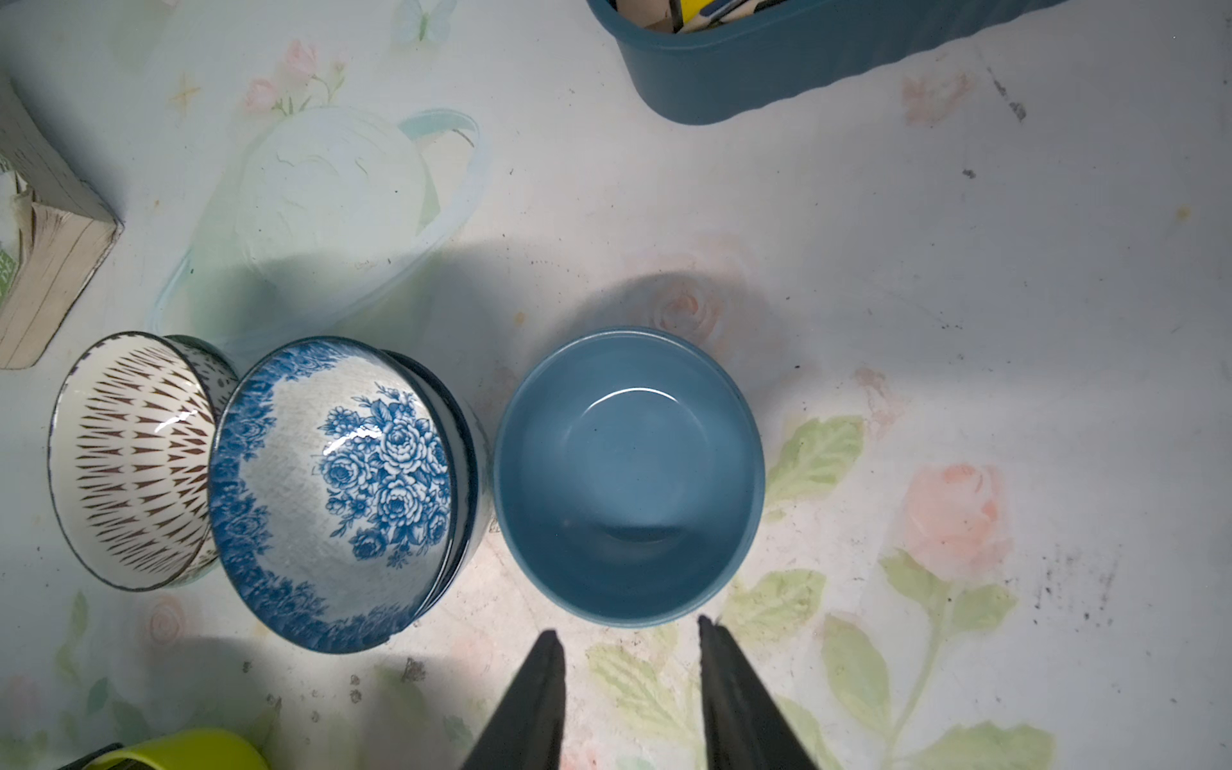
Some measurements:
Operator: Looking at the picture, what's the actual width of the plain blue bowl at pixel <631, 477>? Use m. No need to be exact. Reply in plain English.
Robot: Just about 0.11 m.
Operator: Let me check the distance from the blue-floral bowl at pixel <339, 490> to the white lattice bowl at pixel <135, 460>. Use m. No need to be exact. Reply in plain English.
Robot: The distance is about 0.13 m.
